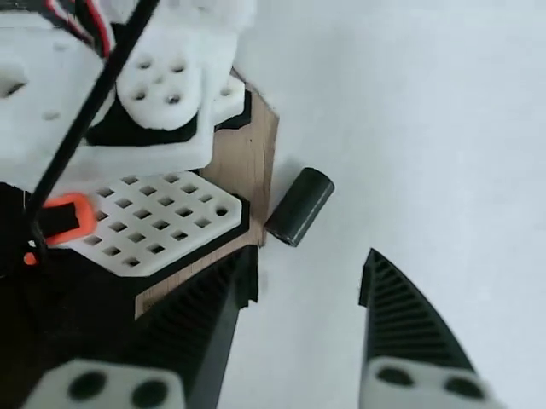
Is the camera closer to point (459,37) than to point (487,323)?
No.
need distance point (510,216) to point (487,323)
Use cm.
It's about 5.6 cm.
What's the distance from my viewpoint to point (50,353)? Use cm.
Estimated at 15.8 cm.
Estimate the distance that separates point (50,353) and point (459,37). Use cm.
25.5 cm
